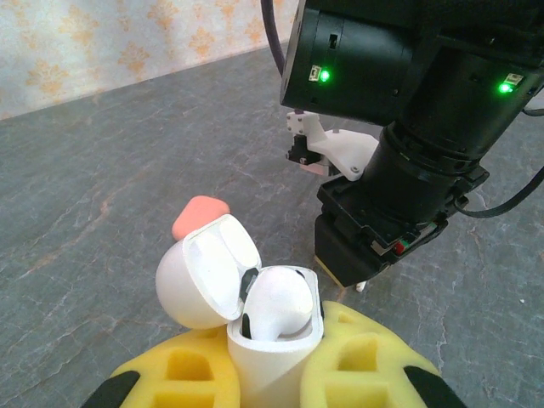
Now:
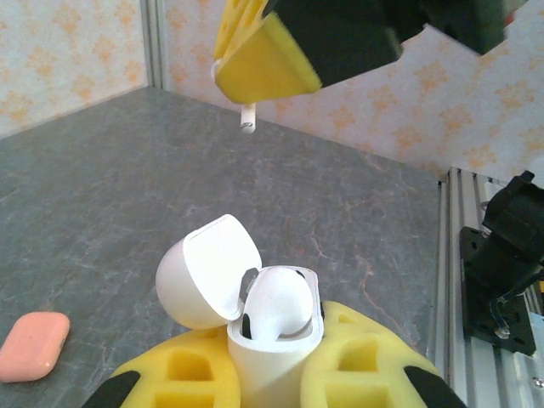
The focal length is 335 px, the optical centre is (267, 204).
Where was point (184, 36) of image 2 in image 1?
out of view
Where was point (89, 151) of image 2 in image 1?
[254, 84]
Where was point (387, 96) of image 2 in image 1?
out of view
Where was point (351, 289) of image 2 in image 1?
[525, 255]
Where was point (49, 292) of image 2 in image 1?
[214, 187]
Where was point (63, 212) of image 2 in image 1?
[229, 128]
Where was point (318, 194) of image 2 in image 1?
[490, 153]
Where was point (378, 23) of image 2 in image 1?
moved
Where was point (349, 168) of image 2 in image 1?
[536, 133]
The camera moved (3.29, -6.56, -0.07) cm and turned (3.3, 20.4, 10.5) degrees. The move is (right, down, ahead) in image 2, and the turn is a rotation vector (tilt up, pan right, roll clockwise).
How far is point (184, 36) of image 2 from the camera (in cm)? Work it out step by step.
Match in image 1: out of view, so can't triangulate
Depth by eye ≈ 77.9 cm
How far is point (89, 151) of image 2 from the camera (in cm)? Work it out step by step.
Match in image 1: (254, 84)
Lens distortion: small
With the camera's turn undone = (254, 84) rotated by (-3.3, -20.4, -10.5) degrees = (107, 112)
Parallax in y = 112 - 151 = -39 px
Pixels from centre = 112 - 204 = -92 px
Depth = (focal length * move down - pixels from centre * move ahead) / parallax = (335 * (-6.56) - (-92) * (-0.07)) / (-39) = (-2197.6 - 6.44) / (-39) = -2204.04 / (-39) = 56.5 cm
